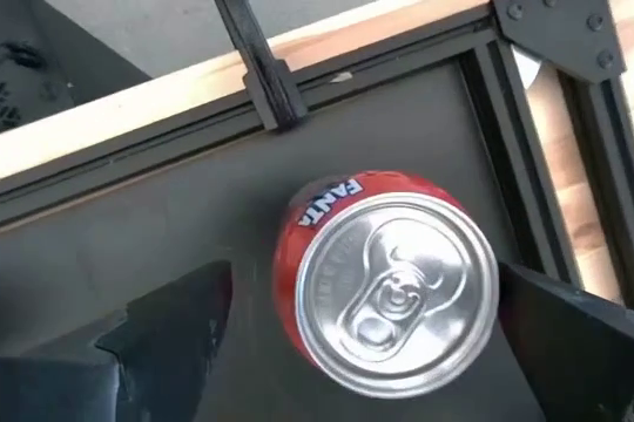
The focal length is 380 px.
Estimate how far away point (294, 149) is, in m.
0.21
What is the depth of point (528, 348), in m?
0.09
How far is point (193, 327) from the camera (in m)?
0.08
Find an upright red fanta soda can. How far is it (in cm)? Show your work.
Pixel: (385, 281)
Endpoints: (275, 284), (497, 284)
Apparent span = 497 - 275 = 222 px
Actual span: about 5.9 cm
Depth = focal length * actual span / apparent span = 380 * 5.9 / 222 = 10.1 cm
